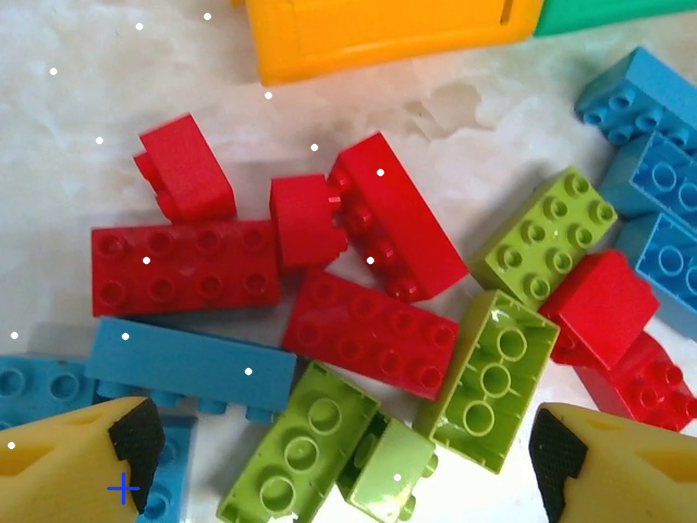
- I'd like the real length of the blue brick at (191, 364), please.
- I'd say 2.5in.
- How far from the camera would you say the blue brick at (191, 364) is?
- Approximately 5.4in.
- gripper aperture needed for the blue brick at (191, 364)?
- 0.8in, roughly.
